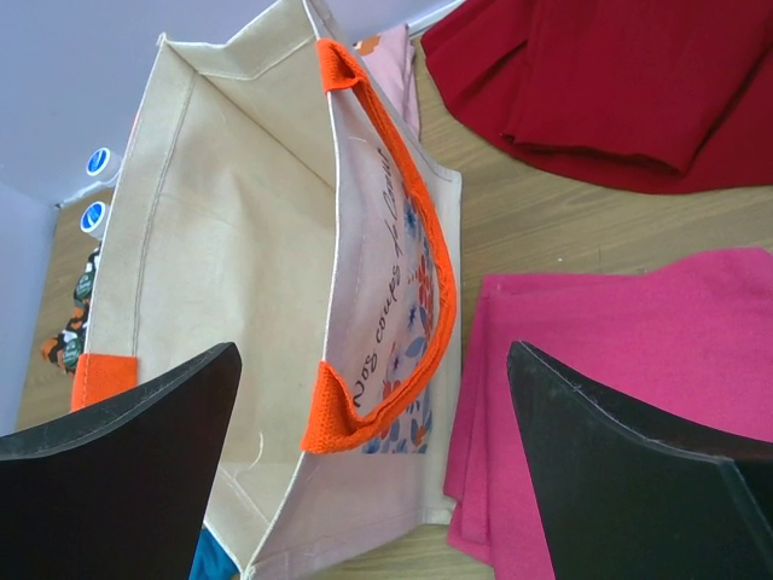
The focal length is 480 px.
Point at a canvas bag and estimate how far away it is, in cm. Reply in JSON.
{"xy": [267, 228], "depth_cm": 42.8}
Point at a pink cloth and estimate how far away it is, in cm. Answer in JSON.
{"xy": [678, 335], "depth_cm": 34.7}
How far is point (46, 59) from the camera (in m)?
0.614
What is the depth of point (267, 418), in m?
0.386
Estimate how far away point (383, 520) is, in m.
0.310
